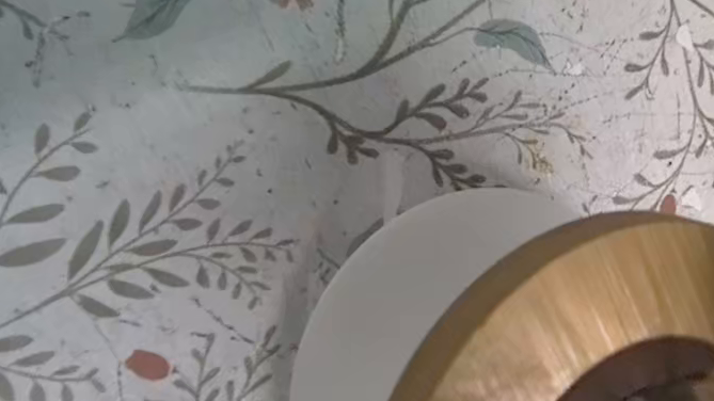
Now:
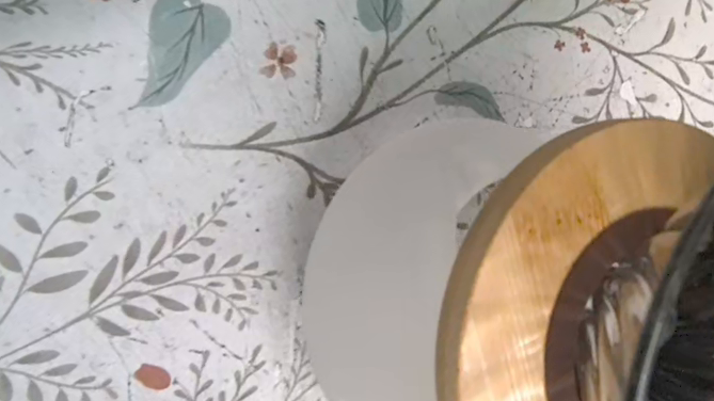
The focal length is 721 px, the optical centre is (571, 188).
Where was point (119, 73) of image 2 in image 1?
out of view
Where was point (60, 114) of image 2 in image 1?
[26, 45]
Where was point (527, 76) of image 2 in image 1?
[577, 15]
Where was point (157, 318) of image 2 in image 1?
[151, 295]
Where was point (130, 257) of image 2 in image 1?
[118, 223]
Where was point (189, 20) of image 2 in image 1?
out of view
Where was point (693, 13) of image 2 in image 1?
out of view
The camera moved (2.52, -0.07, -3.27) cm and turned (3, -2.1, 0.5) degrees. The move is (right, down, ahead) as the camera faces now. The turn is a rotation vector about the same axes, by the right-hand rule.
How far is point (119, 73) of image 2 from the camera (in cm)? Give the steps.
Same point in image 1: out of view, so can't triangulate
Depth by eye ≈ 19.9 cm
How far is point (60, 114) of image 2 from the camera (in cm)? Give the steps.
Same point in image 1: (26, 45)
Lens distortion: small, but non-square pixels can throw off triangulation
Depth by eye ≈ 19.3 cm
